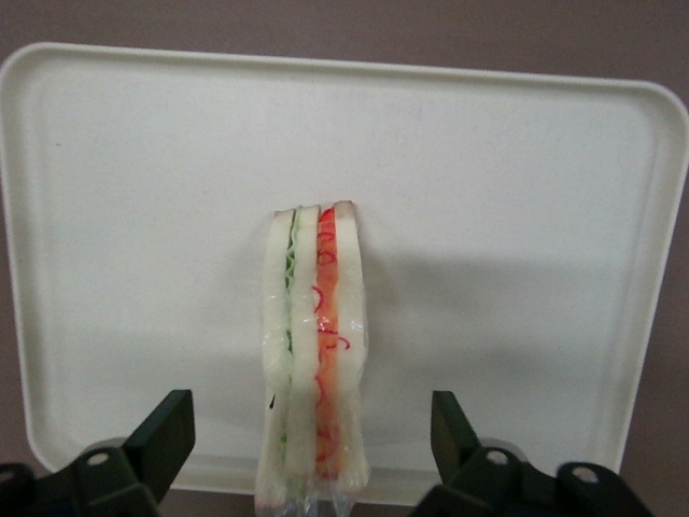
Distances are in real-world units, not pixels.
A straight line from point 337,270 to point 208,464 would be 16.9 centimeters long.
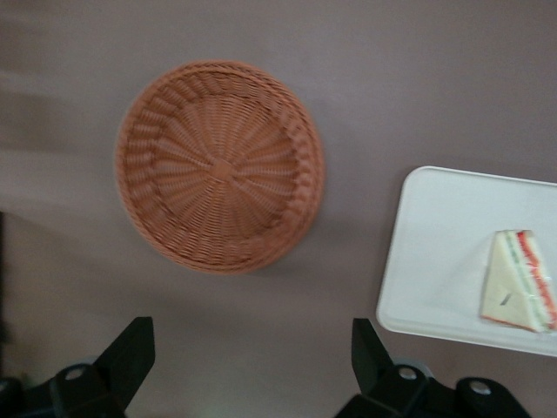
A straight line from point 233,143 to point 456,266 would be 38.7 centimeters long.
